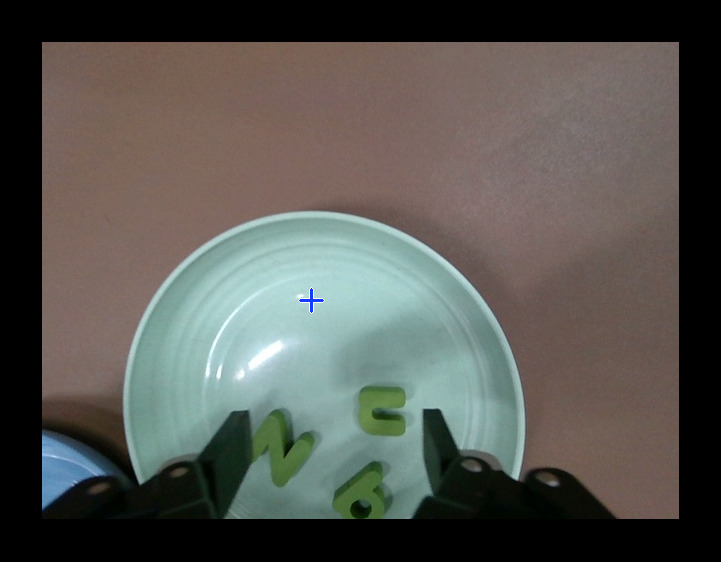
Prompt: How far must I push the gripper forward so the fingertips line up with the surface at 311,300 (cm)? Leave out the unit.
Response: 4.6

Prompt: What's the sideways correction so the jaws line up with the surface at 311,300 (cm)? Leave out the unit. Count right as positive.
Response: -1.6

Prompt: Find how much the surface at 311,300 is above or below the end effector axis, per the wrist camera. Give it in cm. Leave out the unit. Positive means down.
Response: -4.5

